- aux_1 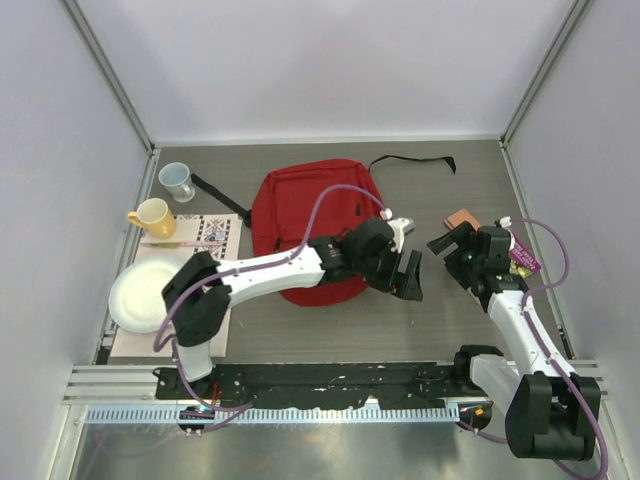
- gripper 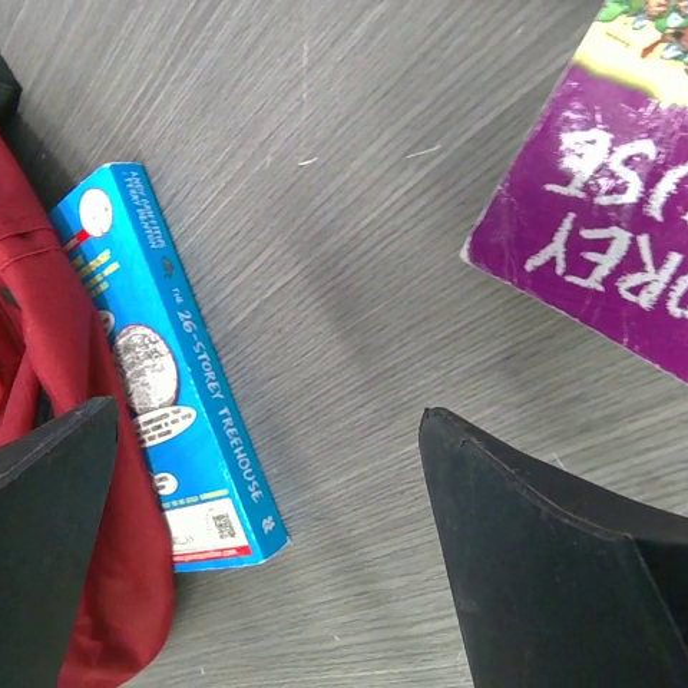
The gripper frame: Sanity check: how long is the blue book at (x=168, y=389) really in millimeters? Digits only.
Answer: 196
